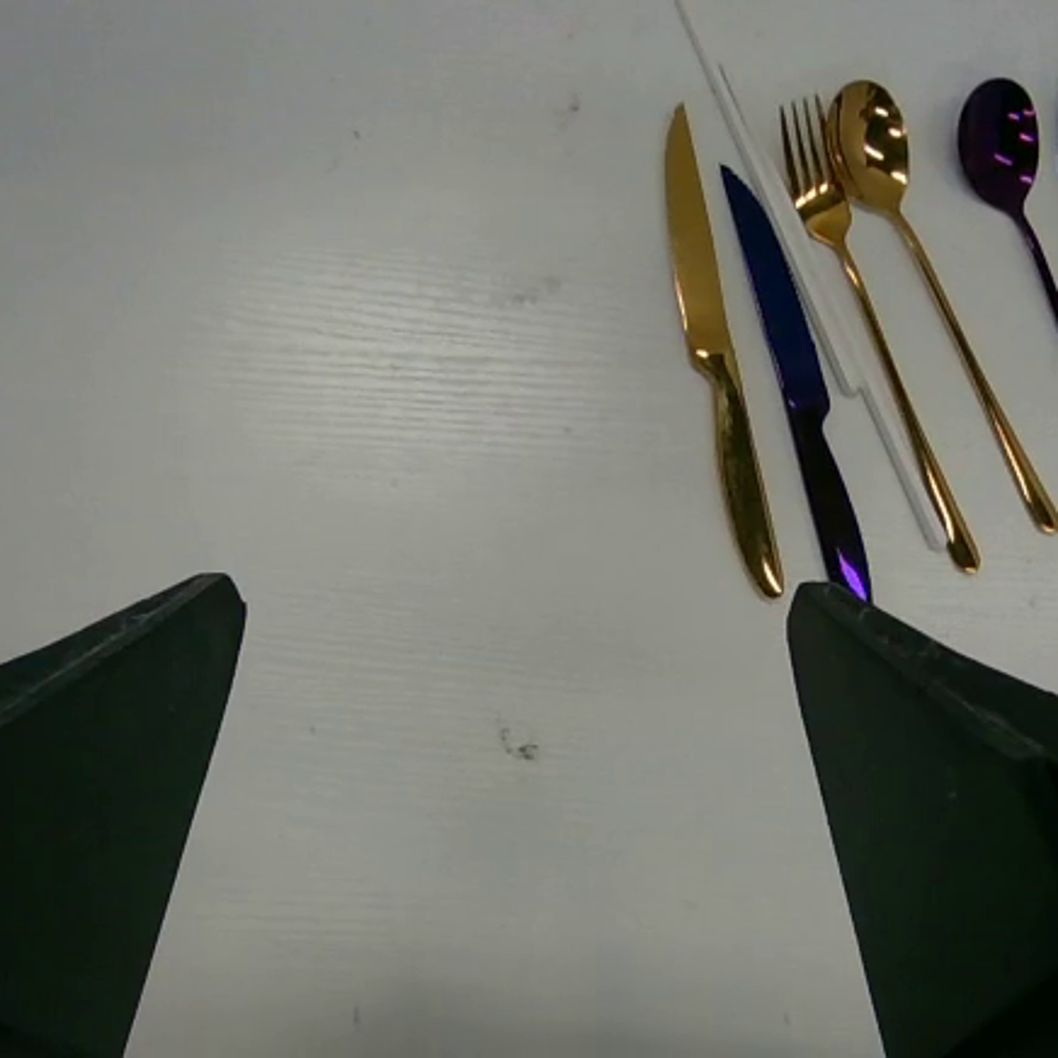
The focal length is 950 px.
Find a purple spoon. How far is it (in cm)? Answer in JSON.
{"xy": [996, 132], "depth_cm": 40.0}
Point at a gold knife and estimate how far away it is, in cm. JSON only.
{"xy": [717, 379], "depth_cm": 39.9}
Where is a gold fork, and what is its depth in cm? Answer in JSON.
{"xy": [886, 357], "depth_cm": 40.3}
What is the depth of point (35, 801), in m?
0.092
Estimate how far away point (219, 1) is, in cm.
41.4
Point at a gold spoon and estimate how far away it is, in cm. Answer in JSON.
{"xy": [872, 132], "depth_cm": 39.9}
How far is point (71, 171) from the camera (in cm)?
39.9
